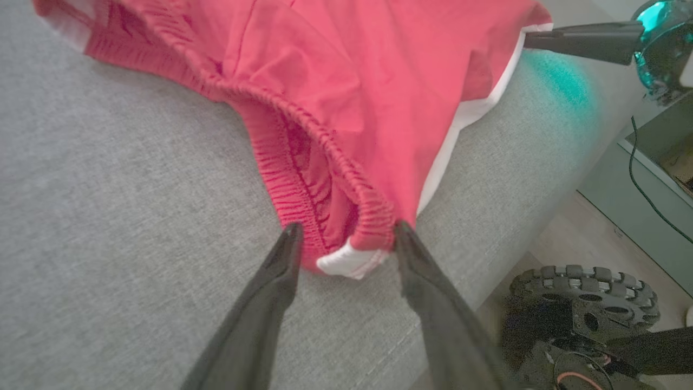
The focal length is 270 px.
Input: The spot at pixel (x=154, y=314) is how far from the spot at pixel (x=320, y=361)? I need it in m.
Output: 0.067 meters.
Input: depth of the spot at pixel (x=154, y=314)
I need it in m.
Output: 0.095 meters.
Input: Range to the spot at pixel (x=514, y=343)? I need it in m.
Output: 0.446 meters.
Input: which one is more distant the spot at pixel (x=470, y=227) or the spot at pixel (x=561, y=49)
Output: The spot at pixel (x=561, y=49).
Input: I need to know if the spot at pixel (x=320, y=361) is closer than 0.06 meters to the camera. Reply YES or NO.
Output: NO.
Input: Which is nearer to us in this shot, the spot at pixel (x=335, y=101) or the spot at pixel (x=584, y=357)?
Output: The spot at pixel (x=335, y=101).
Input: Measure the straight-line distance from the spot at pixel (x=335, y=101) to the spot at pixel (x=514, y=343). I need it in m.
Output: 0.524 meters.
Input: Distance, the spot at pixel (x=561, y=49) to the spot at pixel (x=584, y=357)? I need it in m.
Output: 0.406 meters.
